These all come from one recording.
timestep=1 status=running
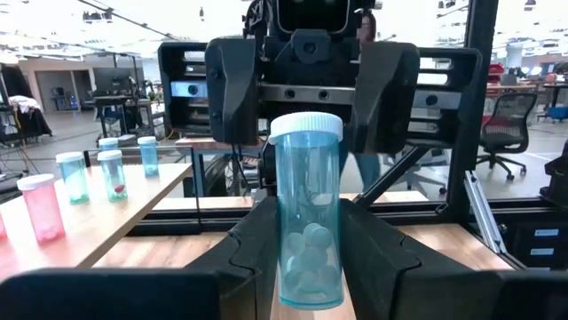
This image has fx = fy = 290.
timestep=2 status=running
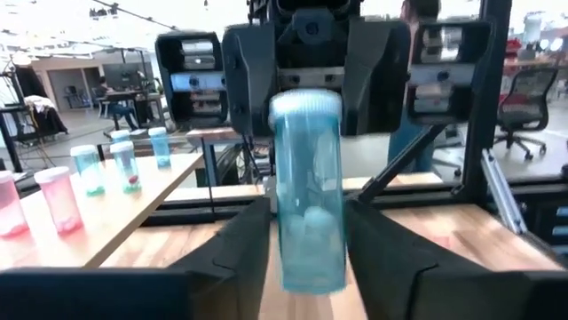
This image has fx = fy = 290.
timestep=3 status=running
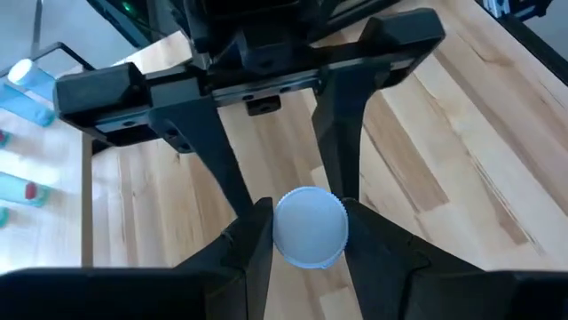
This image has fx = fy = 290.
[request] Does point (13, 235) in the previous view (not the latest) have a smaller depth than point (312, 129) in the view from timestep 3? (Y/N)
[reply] Y
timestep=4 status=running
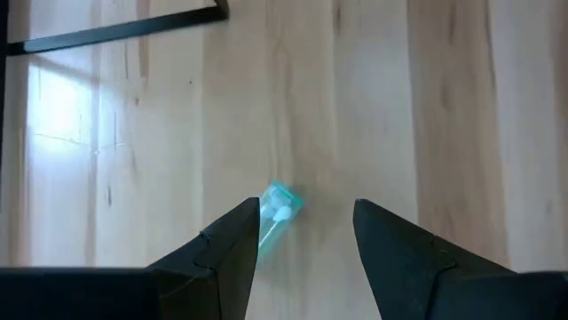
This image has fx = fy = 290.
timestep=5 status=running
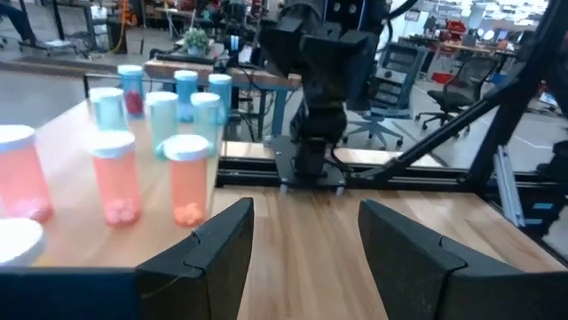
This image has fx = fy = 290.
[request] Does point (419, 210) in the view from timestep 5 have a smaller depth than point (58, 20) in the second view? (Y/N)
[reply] Y
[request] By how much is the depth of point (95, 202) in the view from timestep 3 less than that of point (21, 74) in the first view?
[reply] 3228 millimeters
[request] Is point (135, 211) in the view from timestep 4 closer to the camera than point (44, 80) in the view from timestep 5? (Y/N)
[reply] Y
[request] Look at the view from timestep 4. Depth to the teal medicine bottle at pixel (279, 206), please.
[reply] 171 millimeters
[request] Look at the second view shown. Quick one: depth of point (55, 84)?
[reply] 3936 millimeters
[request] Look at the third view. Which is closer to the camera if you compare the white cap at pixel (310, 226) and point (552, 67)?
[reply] the white cap at pixel (310, 226)
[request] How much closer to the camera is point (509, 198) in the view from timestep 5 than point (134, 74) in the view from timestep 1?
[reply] 3630 millimeters
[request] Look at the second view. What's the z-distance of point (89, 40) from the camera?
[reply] 3971 millimeters
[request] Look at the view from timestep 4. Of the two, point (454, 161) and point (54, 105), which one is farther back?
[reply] point (54, 105)
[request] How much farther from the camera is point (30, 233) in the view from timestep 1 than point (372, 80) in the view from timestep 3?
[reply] 144 millimeters
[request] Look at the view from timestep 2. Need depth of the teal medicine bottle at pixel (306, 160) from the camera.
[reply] 97 millimeters
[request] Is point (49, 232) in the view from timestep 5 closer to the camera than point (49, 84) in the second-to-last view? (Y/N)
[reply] Y
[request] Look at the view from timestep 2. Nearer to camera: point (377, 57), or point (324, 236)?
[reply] point (324, 236)
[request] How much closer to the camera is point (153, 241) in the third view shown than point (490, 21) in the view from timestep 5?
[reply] 3724 millimeters
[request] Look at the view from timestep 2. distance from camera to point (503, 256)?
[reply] 413 millimeters
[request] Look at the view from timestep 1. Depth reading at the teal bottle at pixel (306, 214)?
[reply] 97 millimeters
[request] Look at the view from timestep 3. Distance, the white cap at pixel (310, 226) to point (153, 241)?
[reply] 371 millimeters
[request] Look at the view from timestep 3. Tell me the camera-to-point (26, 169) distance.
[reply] 305 millimeters
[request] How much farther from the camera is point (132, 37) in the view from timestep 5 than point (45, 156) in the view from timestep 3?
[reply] 4547 millimeters
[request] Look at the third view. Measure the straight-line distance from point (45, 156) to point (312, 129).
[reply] 311 millimeters
